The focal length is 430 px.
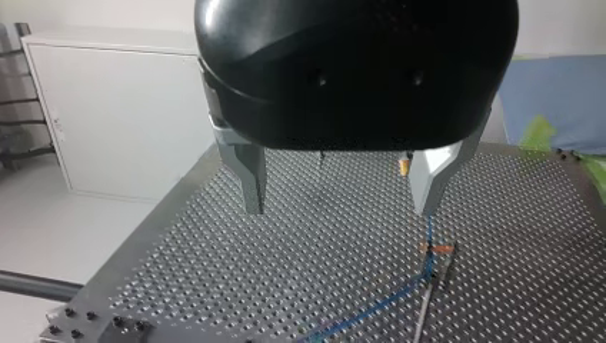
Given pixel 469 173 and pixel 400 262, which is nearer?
pixel 400 262

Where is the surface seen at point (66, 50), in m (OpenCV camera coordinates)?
(-0.912, -0.508, 1.647)

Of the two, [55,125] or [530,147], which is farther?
[55,125]

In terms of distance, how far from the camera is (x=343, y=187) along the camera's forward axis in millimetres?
845

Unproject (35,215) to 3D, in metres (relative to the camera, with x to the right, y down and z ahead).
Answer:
(-1.187, 0.131, 1.896)

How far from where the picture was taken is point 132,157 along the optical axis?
186.2 cm

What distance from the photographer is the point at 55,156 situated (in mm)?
2307

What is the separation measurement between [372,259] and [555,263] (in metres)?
0.279

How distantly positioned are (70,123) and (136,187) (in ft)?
1.223

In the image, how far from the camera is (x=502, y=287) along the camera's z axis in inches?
24.42

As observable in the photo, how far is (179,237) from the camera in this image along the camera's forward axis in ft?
2.297

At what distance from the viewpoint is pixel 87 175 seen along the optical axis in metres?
1.959

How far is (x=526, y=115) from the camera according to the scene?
115.5 centimetres

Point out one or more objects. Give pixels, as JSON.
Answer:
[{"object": "orange clip", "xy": [438, 247]}]

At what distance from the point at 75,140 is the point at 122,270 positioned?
1470mm

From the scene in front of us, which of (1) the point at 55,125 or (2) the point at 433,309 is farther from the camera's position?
(1) the point at 55,125

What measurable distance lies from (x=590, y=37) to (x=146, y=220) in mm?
1422

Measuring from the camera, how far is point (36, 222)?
6.090 ft
